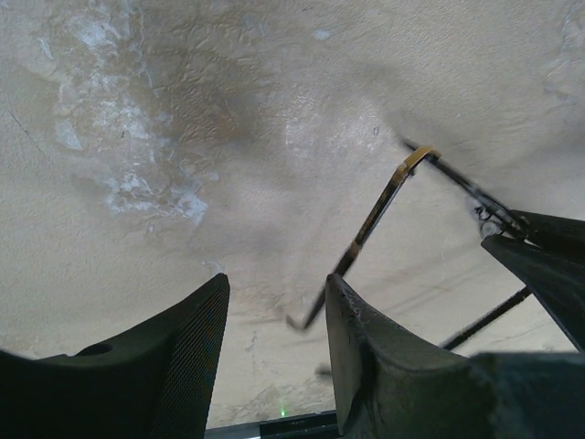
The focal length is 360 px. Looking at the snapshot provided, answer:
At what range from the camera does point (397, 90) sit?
0.149 m

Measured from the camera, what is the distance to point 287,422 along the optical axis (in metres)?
0.357

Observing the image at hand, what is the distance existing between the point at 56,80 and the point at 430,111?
14.7cm

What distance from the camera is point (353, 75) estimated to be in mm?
141

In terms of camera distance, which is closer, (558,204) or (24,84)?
(24,84)

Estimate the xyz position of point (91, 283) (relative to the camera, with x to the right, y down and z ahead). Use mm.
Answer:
(-105, 31, 180)

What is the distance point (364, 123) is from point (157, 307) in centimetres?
15.0

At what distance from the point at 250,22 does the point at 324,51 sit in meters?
0.029

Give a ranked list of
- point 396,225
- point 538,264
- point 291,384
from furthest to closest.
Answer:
point 291,384 → point 396,225 → point 538,264

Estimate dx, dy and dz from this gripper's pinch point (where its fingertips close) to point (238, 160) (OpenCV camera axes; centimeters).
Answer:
(-1.7, -5.2, 0.6)

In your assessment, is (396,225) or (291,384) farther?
(291,384)

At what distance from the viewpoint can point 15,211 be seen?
0.146 m

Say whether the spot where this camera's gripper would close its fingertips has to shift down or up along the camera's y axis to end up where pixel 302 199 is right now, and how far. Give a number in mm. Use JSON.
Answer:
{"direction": "up", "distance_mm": 36}

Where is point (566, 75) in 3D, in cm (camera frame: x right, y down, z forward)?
(12.5, -6.8, 16.3)

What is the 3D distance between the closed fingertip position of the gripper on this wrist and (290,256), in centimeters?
5.2

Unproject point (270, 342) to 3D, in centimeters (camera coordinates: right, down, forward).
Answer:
(-1.9, 8.5, 25.2)

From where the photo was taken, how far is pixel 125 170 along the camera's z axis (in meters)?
0.145

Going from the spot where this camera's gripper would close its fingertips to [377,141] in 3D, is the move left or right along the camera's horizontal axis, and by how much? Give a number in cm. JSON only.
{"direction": "right", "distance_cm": 4.5}

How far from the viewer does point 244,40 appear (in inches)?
4.88

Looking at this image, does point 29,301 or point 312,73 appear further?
point 29,301

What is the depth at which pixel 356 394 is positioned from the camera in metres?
0.082

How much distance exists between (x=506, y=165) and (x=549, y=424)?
193 mm

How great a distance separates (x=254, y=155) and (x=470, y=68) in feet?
0.326

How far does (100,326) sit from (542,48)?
0.858 feet

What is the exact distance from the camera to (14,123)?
124 millimetres

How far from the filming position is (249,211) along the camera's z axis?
0.173m

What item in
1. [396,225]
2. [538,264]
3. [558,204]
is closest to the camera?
[538,264]
